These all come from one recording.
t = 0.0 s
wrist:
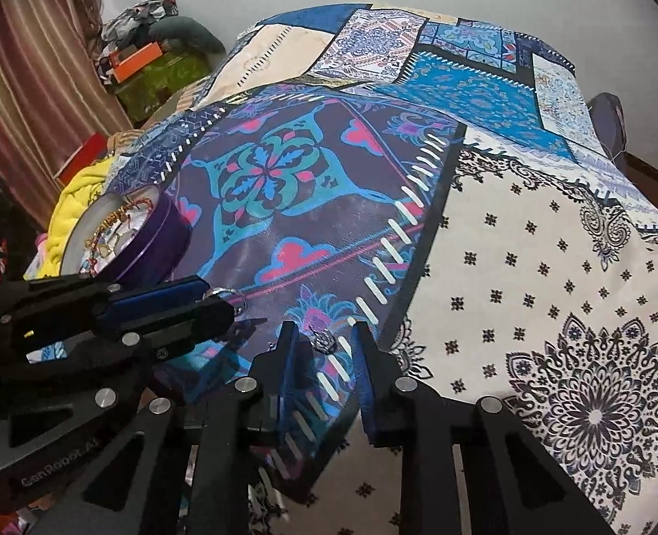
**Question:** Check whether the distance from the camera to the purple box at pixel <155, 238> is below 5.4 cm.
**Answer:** No.

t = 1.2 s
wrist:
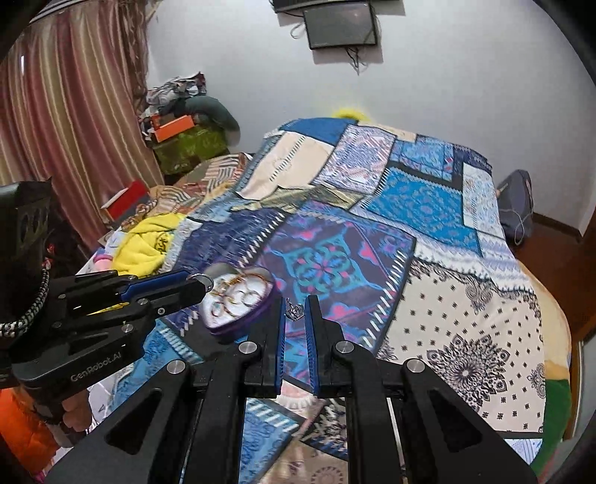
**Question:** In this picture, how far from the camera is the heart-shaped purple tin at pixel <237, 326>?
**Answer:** 23.1 cm.

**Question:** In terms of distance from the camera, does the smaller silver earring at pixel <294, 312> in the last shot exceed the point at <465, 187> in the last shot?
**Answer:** No.

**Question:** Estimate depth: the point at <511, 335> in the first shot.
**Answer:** 10.7 cm.

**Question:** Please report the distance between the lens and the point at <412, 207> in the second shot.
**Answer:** 46.0 cm.

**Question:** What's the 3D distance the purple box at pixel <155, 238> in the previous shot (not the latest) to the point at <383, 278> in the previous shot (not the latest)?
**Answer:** 12.3 cm.

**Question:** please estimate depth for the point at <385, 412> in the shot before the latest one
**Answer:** 7.0 cm.

